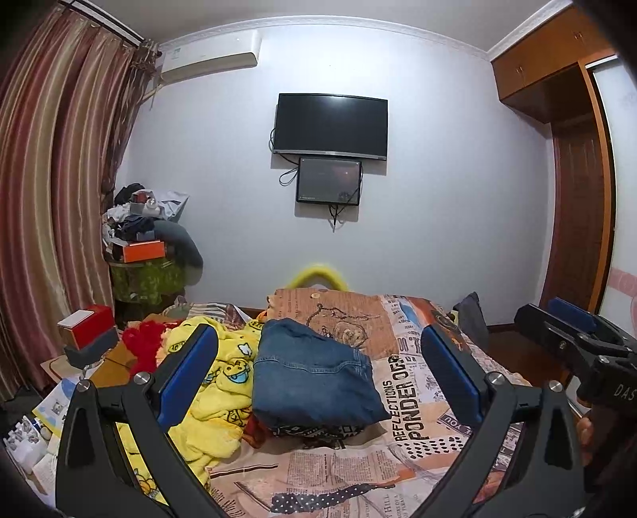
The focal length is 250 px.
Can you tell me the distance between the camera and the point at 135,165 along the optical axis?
1.51m

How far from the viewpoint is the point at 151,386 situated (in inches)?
2.44

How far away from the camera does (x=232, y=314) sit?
1.03 meters

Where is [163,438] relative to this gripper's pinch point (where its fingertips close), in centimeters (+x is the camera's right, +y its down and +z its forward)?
(-4.1, 1.4, -8.9)

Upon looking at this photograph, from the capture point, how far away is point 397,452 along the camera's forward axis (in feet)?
0.99

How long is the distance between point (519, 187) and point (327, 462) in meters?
2.25

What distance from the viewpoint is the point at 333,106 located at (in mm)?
1348

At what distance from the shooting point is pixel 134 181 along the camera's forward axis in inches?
60.30

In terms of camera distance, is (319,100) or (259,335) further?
(319,100)

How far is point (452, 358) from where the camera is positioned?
0.268 ft

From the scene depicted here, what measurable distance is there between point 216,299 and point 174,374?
179.7cm

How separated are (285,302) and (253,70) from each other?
5.427ft

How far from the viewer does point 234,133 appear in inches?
57.60

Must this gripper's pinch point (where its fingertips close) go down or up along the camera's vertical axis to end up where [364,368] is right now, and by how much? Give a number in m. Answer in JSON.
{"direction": "down", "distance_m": 0.189}

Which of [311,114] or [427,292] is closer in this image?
[311,114]

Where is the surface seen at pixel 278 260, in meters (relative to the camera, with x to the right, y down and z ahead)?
(-0.265, 0.023, 1.632)

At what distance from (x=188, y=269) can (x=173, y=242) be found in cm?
35.2

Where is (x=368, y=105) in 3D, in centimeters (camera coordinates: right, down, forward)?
(32.6, -98.4, 133.5)

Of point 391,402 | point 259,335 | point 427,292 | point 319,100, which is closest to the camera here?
point 391,402

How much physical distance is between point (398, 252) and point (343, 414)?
139.0cm

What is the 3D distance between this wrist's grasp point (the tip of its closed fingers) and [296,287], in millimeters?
1518

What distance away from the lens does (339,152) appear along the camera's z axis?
1407mm

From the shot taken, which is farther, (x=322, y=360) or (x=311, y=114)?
(x=311, y=114)

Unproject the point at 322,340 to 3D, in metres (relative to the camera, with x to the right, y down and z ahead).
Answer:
(0.010, 0.191, 0.539)

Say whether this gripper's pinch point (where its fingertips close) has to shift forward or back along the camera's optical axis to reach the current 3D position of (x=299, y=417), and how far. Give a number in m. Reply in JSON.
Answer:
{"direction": "forward", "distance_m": 0.200}

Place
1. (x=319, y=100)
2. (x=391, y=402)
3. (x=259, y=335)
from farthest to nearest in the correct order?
(x=319, y=100), (x=259, y=335), (x=391, y=402)

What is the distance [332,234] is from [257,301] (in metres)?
0.72
